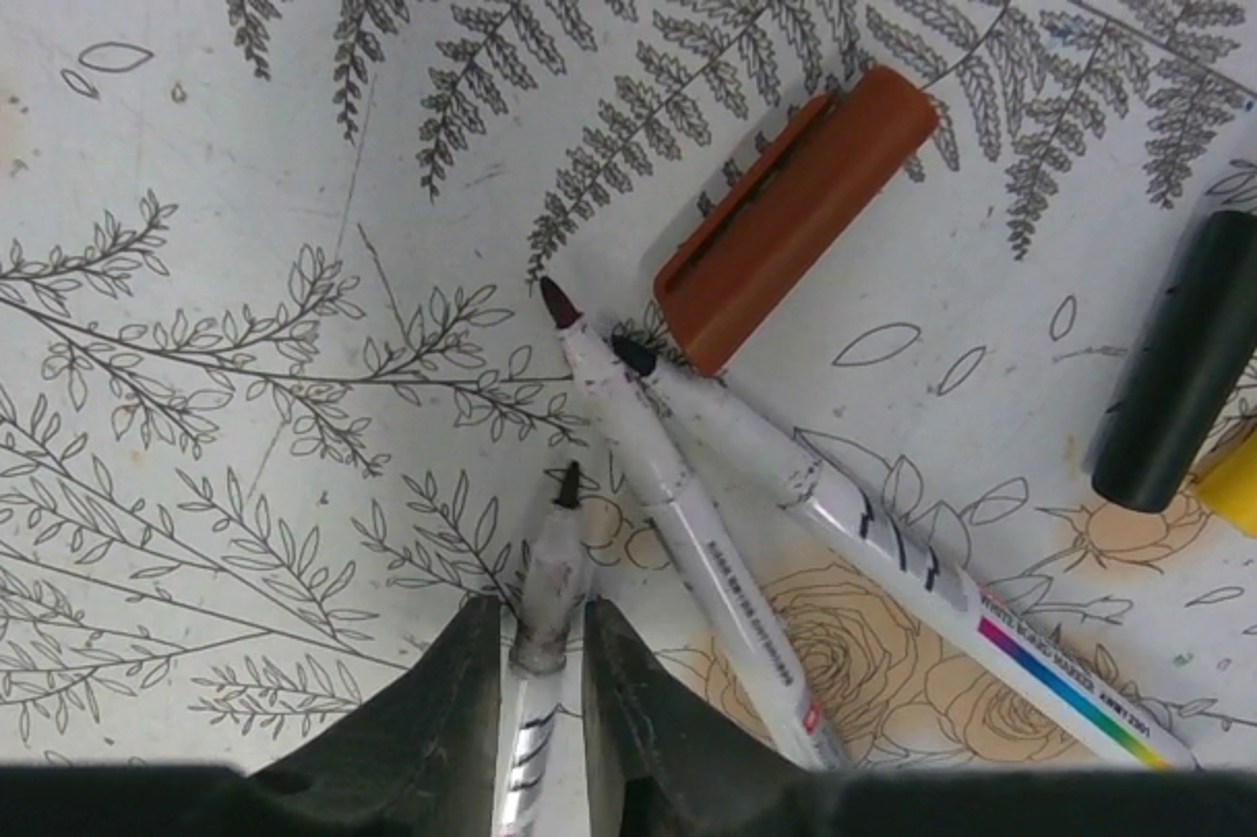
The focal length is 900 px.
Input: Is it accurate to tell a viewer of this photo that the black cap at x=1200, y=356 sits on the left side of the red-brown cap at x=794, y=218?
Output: no
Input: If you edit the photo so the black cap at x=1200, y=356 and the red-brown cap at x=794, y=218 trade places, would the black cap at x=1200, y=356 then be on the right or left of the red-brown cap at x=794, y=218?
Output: left
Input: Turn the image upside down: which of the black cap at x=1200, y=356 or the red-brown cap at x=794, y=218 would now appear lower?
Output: the red-brown cap
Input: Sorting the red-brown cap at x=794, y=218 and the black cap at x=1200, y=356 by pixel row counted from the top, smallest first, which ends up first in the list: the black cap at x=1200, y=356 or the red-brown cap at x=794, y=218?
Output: the red-brown cap
